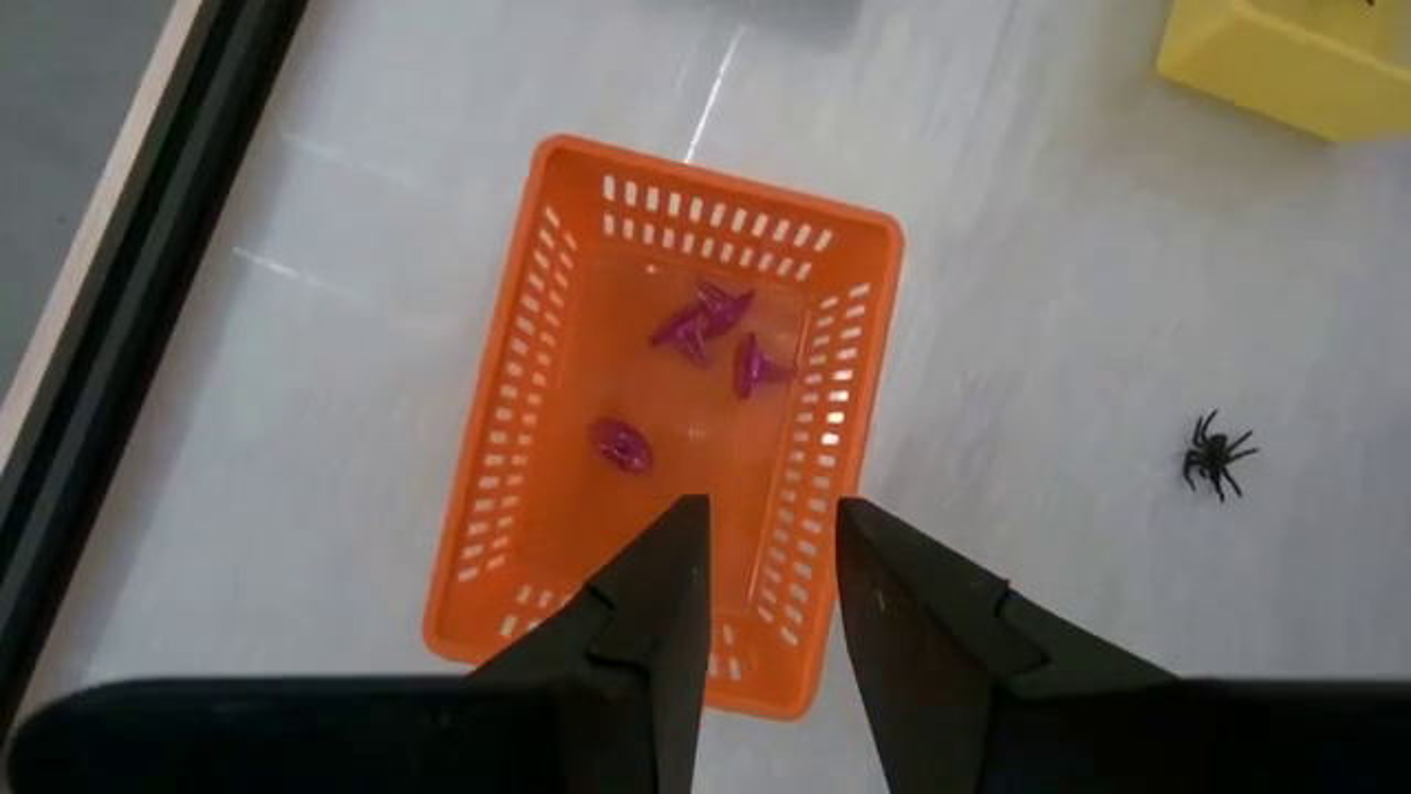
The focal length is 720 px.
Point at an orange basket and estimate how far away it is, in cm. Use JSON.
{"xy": [662, 420], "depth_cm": 26.0}
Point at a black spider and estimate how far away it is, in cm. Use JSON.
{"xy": [1213, 455], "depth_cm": 28.2}
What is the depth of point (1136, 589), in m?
0.278
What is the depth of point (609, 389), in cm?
25.9
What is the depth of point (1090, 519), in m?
0.277
